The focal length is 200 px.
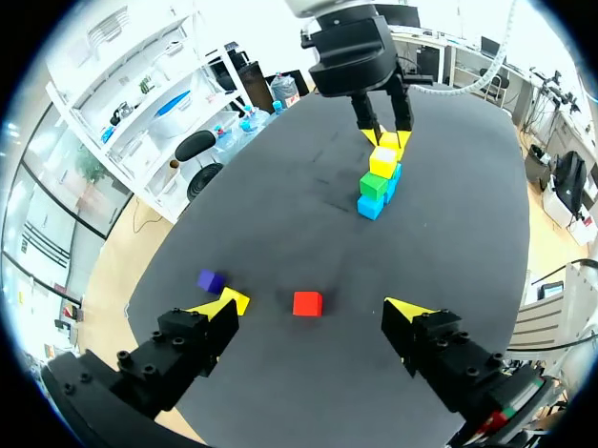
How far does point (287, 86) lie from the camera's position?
1.690 m

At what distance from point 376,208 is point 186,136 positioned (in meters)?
1.416

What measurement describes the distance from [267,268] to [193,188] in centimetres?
107.7

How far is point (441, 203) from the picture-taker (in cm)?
27.1

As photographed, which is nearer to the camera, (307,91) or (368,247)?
(368,247)

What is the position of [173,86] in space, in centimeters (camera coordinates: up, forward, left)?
(120.1, 118.3, 111.6)

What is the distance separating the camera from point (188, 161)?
4.166 ft

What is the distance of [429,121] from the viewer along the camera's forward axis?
1.226ft

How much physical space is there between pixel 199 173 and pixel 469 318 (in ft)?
4.643

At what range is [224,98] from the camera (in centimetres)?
130.6

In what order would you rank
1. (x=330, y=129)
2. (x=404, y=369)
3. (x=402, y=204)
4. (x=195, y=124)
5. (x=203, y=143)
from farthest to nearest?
(x=195, y=124)
(x=203, y=143)
(x=330, y=129)
(x=402, y=204)
(x=404, y=369)

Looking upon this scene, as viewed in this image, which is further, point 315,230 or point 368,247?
point 315,230

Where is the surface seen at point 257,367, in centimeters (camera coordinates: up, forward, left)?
(-20.3, 22.8, 6.2)

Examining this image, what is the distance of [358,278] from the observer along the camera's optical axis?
0.843 ft

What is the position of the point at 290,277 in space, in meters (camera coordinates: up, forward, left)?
(-0.078, 0.285, 0.013)

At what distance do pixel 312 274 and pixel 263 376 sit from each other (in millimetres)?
169

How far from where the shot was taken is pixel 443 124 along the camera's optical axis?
35.9 cm

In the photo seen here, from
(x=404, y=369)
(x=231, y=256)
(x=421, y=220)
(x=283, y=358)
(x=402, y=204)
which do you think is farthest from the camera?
(x=231, y=256)

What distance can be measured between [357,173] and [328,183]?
0.183 feet

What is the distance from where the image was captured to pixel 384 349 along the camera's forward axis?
199 mm

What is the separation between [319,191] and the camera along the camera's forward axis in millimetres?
348

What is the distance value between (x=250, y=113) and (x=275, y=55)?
1.337 meters

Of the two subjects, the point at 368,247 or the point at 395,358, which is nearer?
the point at 395,358
